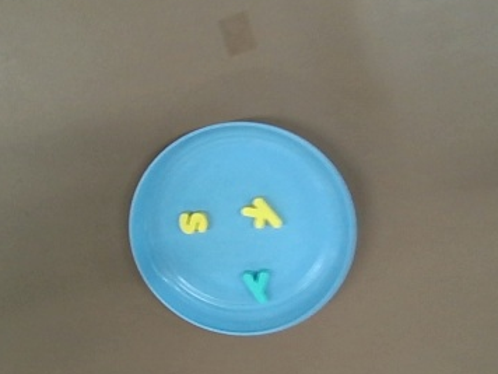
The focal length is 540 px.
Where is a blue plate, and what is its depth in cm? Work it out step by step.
Location: (242, 217)
Endpoints: (129, 228), (356, 228)
Size in pixels = 356 - 129 = 227 px
Physical size ≈ 19.7 cm
Depth = focal length * physical size / size in pixels = 540 * 19.7 / 227 = 46.9 cm
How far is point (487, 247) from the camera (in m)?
0.49
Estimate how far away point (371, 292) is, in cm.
51.1
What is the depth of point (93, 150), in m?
0.48
